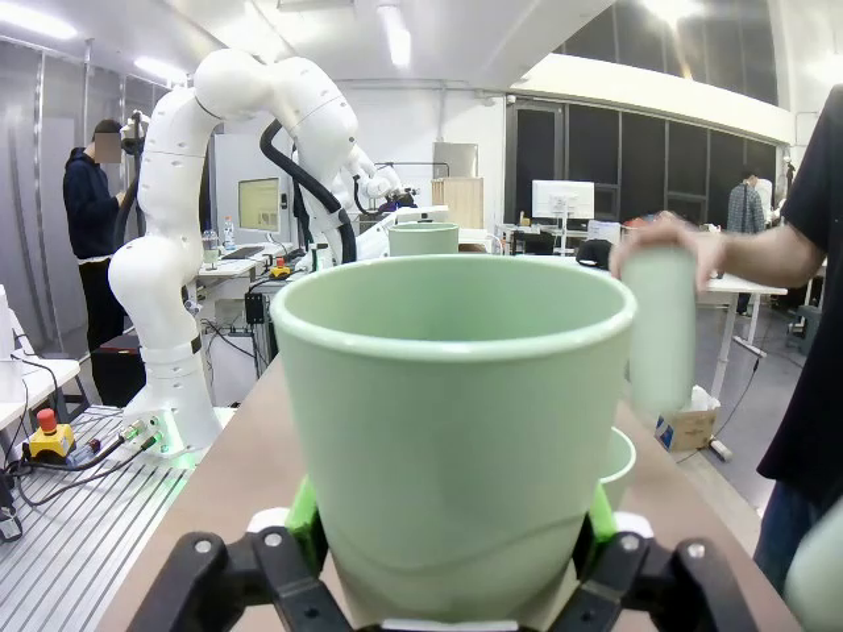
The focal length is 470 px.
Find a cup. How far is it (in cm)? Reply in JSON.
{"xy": [452, 404], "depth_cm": 7.2}
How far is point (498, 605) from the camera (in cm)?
9.6
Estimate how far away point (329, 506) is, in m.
0.095
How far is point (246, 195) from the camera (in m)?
3.003
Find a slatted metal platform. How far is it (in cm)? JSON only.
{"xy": [62, 573], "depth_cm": 47.2}
